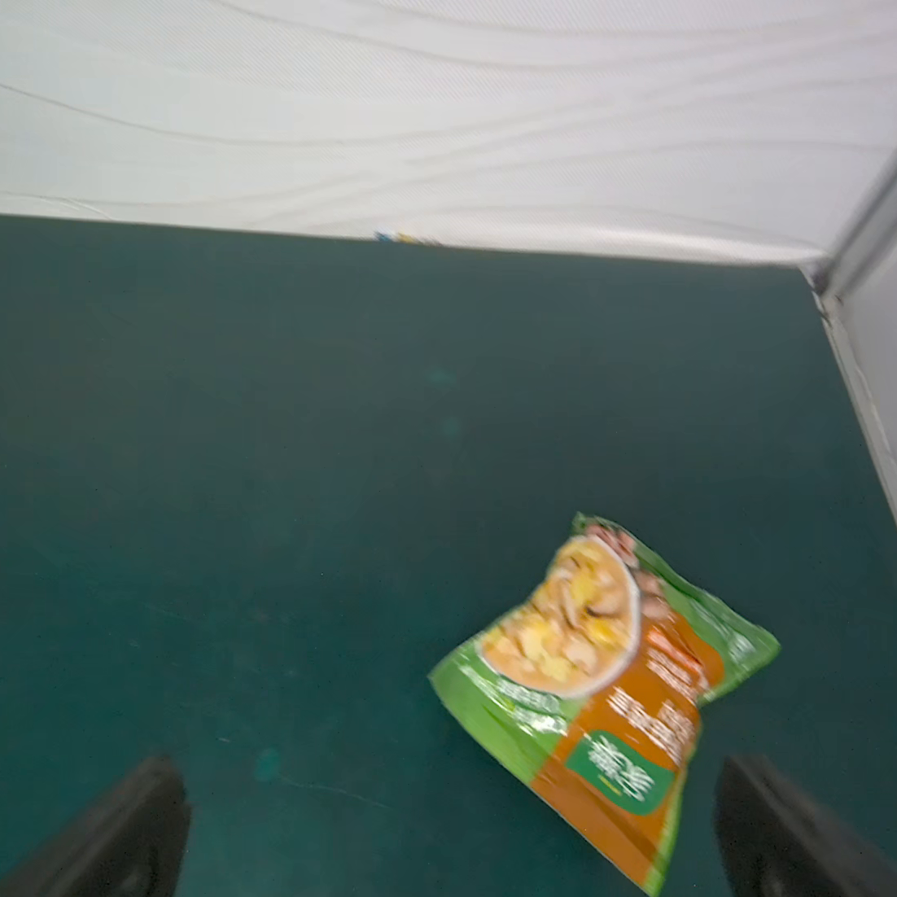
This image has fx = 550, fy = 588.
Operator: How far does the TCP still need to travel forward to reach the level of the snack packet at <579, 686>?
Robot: 0.154 metres
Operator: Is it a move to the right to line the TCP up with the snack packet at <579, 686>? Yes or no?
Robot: yes
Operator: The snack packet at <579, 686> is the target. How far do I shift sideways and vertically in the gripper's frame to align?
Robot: 0.070 metres right; 0.138 metres down
